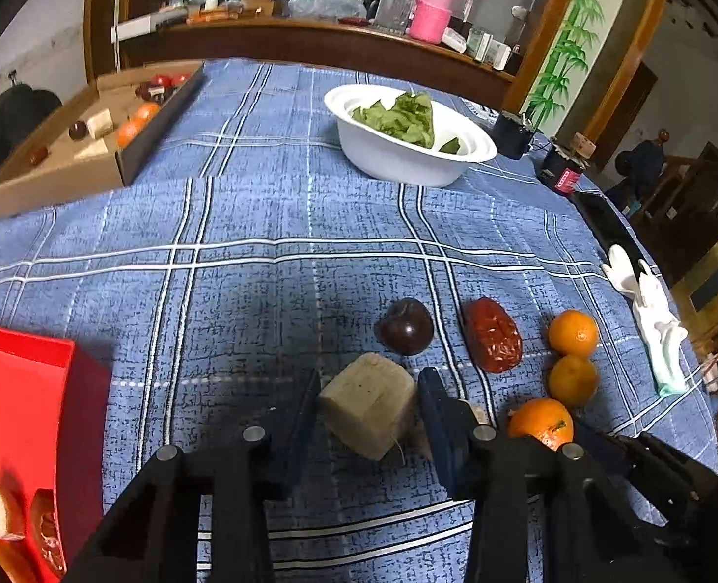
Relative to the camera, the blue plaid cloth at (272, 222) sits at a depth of 186 mm.
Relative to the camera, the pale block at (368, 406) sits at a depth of 104 mm.
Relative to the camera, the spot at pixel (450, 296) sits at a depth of 180 mm.
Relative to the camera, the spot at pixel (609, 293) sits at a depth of 225 mm.
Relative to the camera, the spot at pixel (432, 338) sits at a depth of 161 mm.
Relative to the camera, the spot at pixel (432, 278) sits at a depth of 183 mm.
